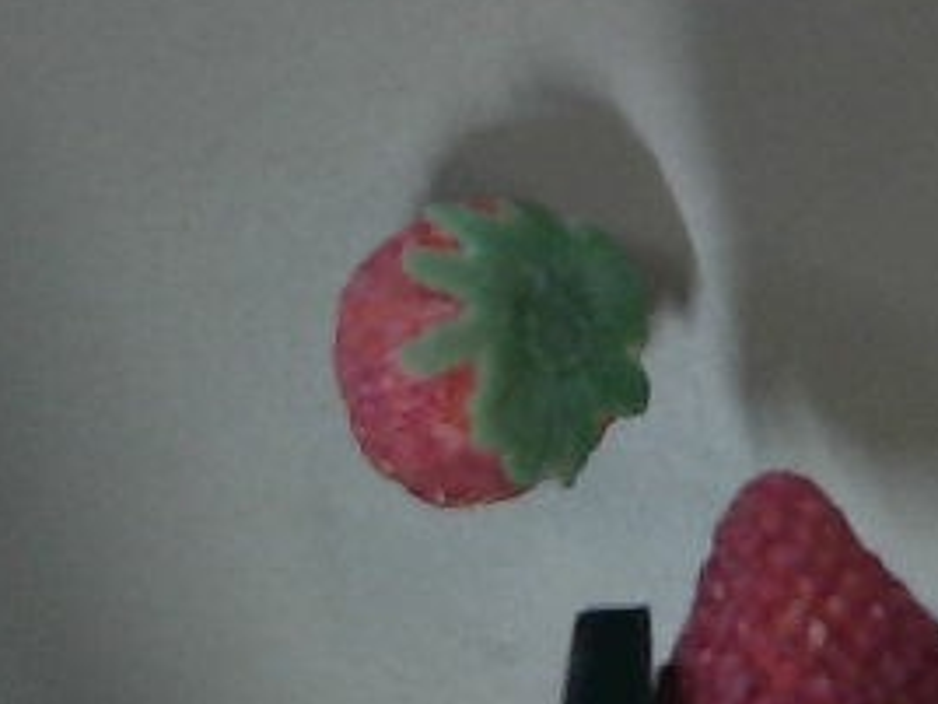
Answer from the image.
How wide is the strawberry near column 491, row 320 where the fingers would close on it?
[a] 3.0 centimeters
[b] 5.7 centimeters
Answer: a
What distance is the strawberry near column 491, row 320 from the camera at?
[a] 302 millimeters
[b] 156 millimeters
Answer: b
